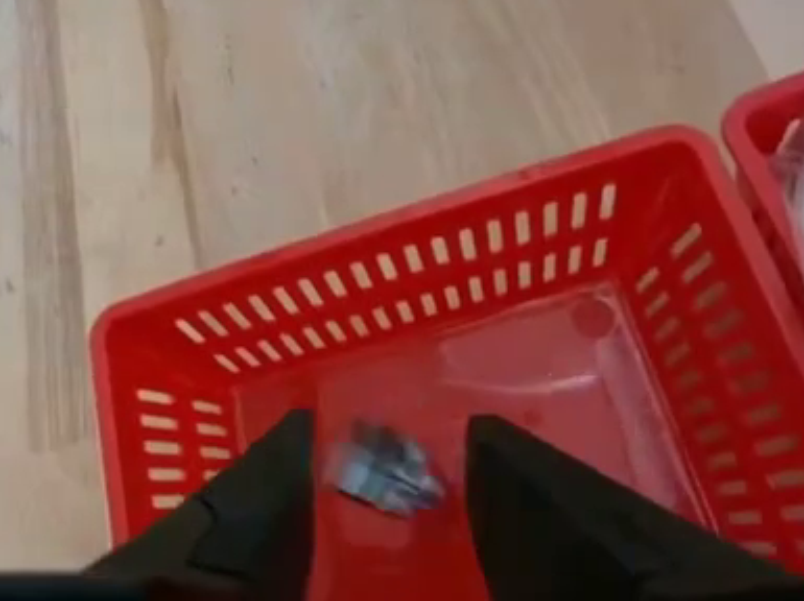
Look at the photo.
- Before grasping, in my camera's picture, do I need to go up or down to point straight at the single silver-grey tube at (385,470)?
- Down.
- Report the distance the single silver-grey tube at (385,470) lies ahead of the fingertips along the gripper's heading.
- About 6.8 centimeters.
